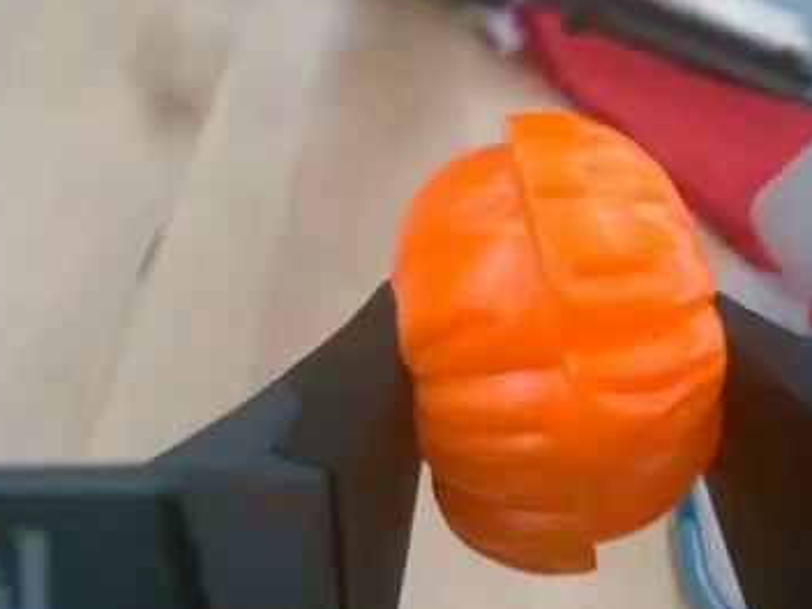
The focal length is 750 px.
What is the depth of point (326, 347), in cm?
8.2
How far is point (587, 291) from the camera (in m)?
0.080
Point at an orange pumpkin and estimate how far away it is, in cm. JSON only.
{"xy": [561, 331], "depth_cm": 7.9}
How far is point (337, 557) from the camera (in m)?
0.060
